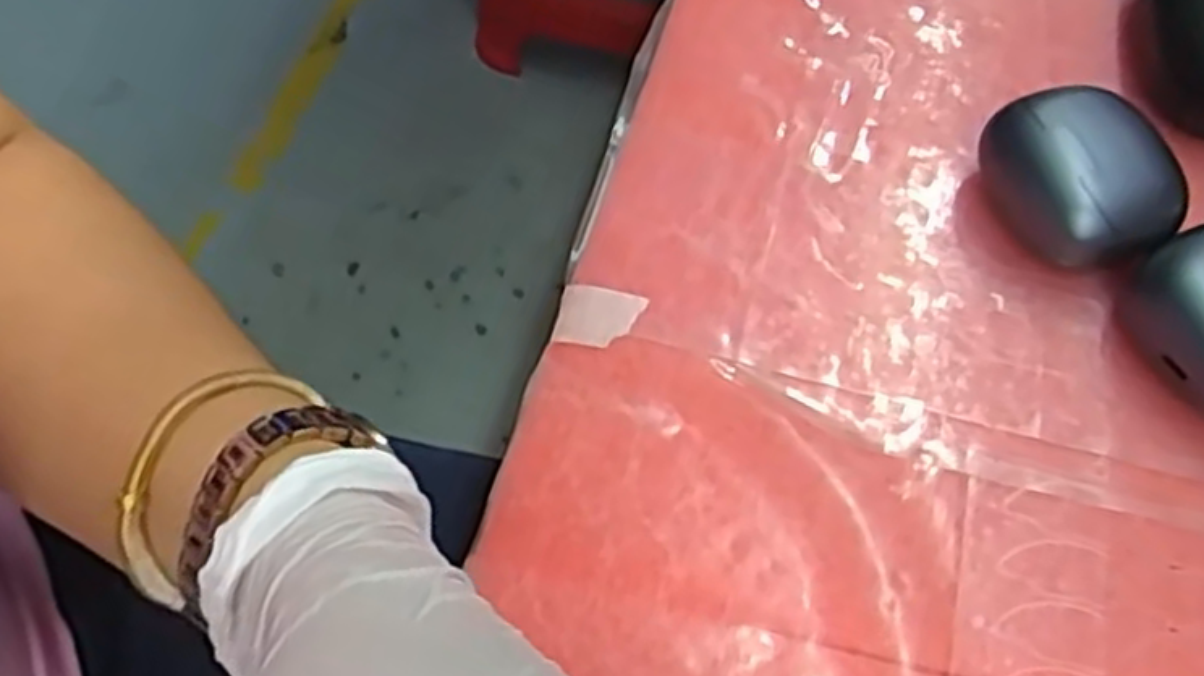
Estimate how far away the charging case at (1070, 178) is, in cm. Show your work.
Opposite edges: (980, 179), (1186, 179)
True size: about 6.0 cm
Size in the image = 1186 - 980 = 206 px
Focal length: about 1060 px
Depth = focal length * true size / size in the image = 1060 * 6.0 / 206 = 30.9 cm
